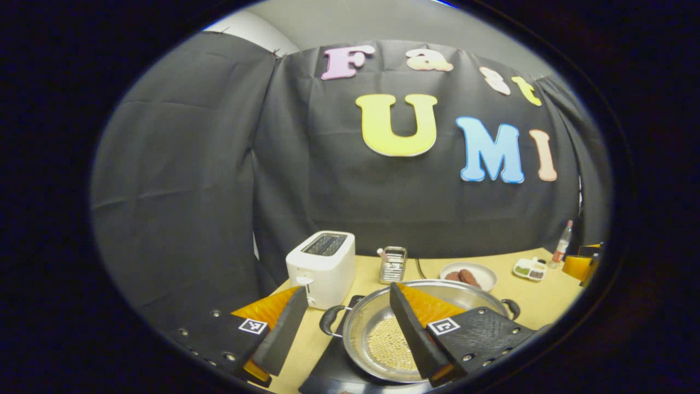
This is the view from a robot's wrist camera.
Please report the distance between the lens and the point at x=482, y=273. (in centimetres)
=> Estimated at 43.3 cm.
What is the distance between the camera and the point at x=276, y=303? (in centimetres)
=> It's about 9.9 cm away.
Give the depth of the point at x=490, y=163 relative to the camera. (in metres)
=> Maybe 0.565 m.
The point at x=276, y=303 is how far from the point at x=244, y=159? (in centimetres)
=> Roughly 78.3 cm.
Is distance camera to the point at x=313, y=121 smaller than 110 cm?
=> Yes.
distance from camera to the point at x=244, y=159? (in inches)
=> That's 26.8 in.
